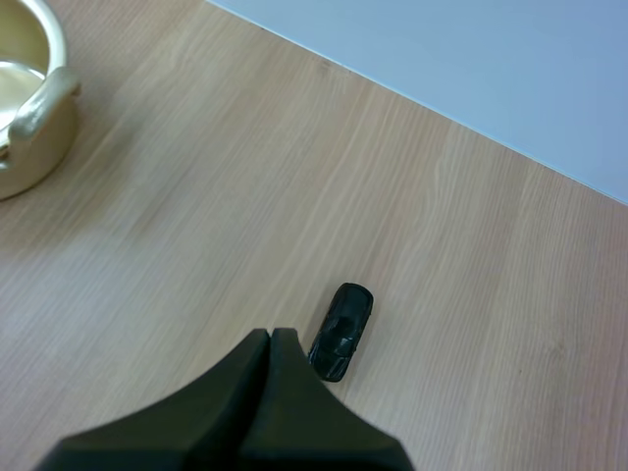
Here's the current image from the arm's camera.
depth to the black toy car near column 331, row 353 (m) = 0.252
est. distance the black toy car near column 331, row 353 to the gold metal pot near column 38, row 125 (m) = 0.214
